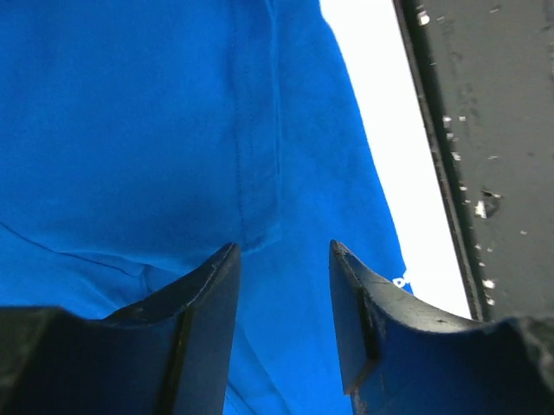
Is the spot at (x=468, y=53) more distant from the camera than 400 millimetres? no
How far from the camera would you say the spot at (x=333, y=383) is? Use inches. Its depth is about 9.8 inches.
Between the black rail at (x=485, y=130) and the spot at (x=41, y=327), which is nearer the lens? The spot at (x=41, y=327), by the look of it.
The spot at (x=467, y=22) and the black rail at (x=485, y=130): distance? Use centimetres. Estimated: 6.0 centimetres.
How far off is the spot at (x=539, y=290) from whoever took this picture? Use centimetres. Roughly 25.2 centimetres.
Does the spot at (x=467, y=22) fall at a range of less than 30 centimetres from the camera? yes
